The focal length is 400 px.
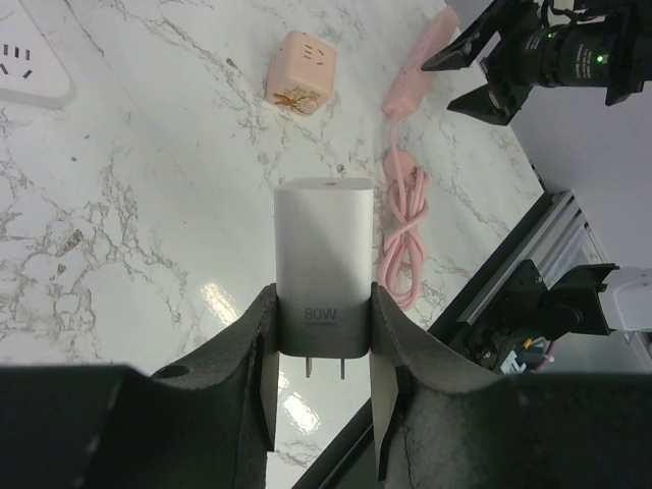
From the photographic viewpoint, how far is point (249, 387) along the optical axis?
8.2 cm

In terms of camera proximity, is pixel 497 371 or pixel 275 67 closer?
pixel 275 67

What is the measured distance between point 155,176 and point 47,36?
0.142 metres

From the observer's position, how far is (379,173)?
0.502 metres

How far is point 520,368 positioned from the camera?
58.2 cm

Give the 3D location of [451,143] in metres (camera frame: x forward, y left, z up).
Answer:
(0.583, -0.175, 0.150)

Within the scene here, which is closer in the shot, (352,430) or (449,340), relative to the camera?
(352,430)

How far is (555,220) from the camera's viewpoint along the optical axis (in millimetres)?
693

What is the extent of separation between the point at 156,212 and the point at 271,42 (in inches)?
9.37

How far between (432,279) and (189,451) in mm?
488

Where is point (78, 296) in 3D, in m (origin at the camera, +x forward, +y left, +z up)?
(0.317, 0.203, -0.041)

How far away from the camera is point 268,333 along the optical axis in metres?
0.104

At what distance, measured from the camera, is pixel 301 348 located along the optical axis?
13.2 cm

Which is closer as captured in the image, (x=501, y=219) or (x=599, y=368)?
(x=501, y=219)

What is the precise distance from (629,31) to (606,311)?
0.922 feet

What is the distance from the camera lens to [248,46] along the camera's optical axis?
17.04 inches

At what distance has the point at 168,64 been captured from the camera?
1.262 feet

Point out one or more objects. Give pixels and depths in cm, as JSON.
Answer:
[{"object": "pink cube", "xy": [299, 69], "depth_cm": 39.3}, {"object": "white socket", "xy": [25, 61], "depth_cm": 29.6}, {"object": "white charger", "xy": [324, 245], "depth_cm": 12.3}, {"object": "marble table", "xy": [153, 204], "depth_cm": 35.8}]
